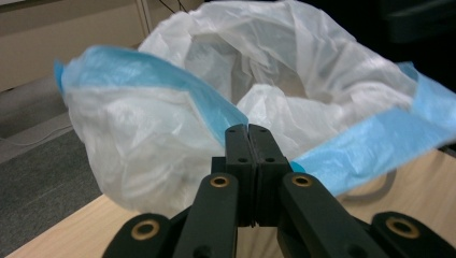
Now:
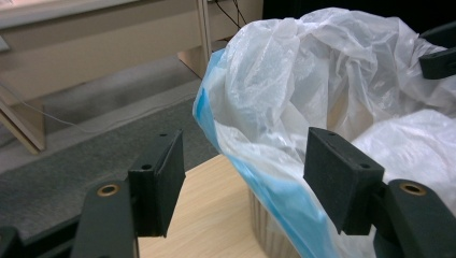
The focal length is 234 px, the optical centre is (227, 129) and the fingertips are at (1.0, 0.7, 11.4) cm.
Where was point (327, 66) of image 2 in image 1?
[231, 62]
